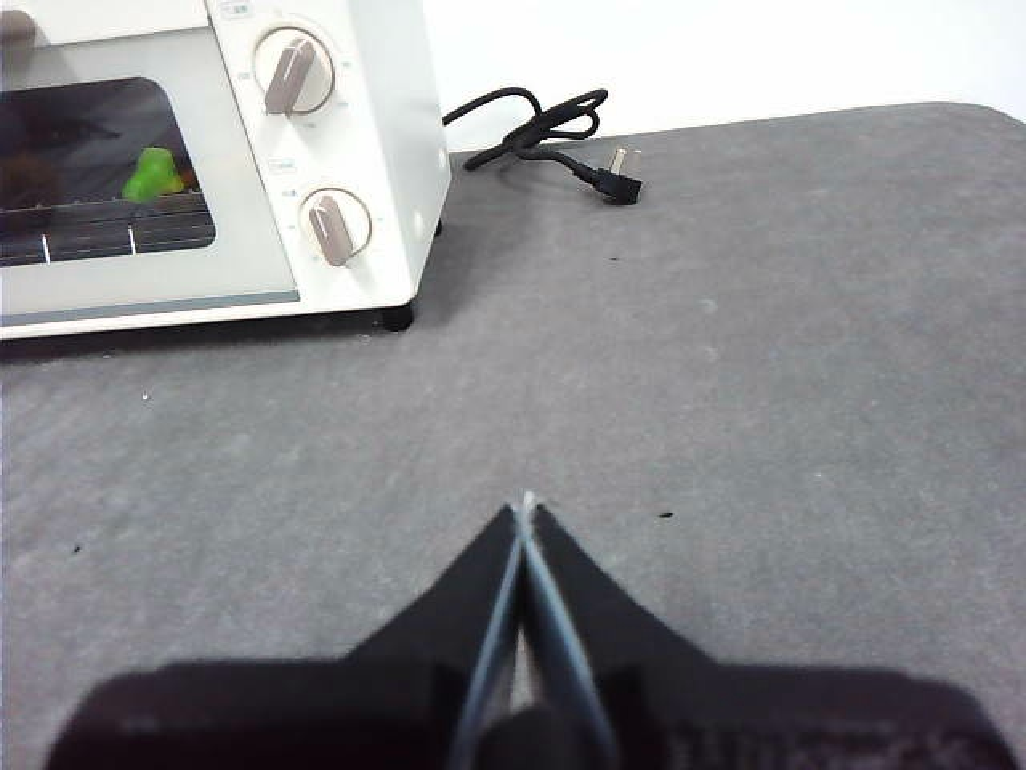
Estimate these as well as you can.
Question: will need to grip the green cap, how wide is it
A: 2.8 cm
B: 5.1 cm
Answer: A

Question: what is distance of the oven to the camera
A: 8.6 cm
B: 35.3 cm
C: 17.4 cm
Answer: B

